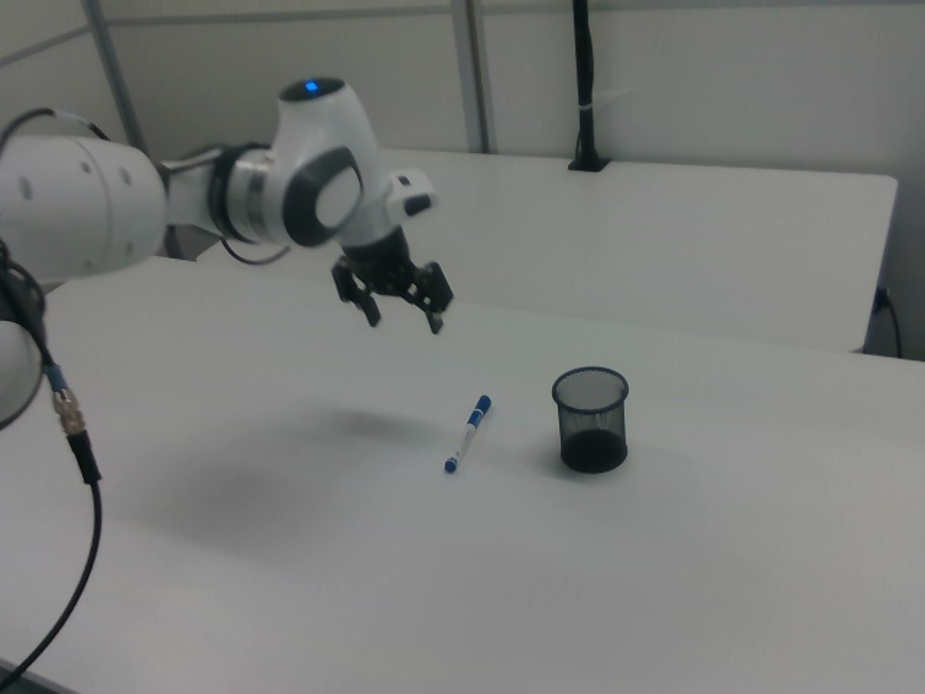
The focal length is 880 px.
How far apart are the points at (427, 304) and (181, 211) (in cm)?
31.8
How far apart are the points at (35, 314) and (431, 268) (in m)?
0.525
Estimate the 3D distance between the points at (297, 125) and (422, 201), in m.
0.179
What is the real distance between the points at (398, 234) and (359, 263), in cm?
5.6
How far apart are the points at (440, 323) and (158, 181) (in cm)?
46.0
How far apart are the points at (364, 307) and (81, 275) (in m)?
0.479
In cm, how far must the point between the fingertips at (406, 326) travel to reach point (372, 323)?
4.6
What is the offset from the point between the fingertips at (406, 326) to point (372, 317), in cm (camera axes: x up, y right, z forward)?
1.1, -4.5, 0.4
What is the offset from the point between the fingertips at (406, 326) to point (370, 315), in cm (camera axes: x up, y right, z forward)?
1.3, -4.7, 0.1
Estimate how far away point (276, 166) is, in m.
0.853
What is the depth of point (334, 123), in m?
0.879
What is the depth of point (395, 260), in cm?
101.9
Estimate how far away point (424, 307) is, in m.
1.067
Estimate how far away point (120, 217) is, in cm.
65.5
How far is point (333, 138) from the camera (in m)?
0.881
